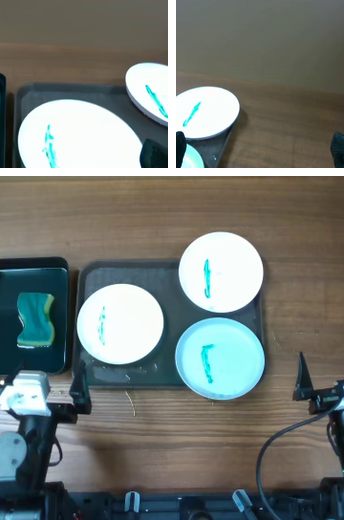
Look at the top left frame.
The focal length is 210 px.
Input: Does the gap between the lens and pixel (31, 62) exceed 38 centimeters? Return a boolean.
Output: true
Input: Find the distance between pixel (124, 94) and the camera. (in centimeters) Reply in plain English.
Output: The z-distance from the camera to pixel (124, 94) is 46.9 centimeters.
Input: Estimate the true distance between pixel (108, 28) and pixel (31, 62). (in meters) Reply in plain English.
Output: The direct distance between pixel (108, 28) and pixel (31, 62) works out to 0.274 meters.
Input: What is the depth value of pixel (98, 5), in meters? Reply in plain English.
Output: Seen from the camera, pixel (98, 5) lies at a depth of 0.591 meters.
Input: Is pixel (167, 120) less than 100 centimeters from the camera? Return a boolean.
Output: true
